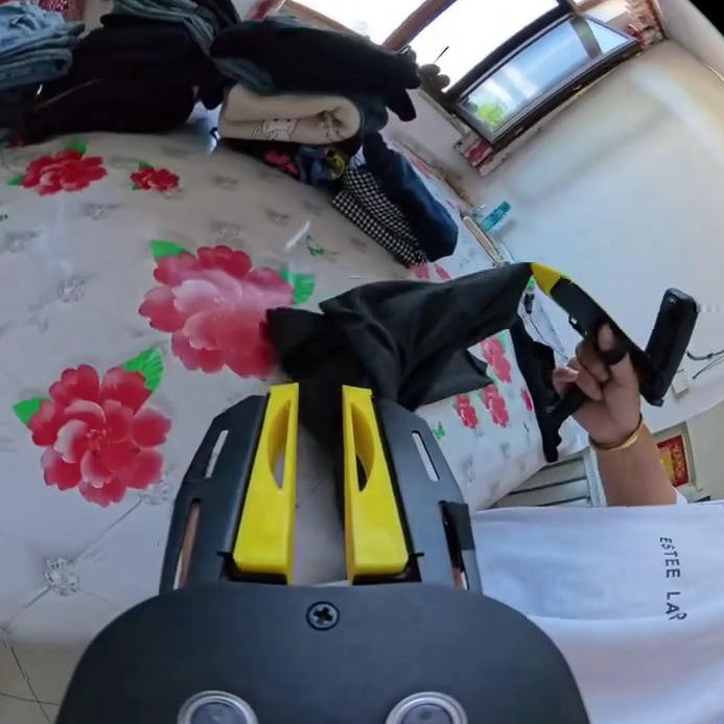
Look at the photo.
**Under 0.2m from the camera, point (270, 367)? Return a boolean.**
False

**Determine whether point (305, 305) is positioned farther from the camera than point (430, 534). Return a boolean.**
True

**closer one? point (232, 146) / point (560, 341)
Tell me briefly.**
Going with point (232, 146).

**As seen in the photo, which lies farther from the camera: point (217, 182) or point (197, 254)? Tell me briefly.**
Point (217, 182) is deeper.

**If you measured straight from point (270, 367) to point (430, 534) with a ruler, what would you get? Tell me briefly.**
Approximately 0.297m.

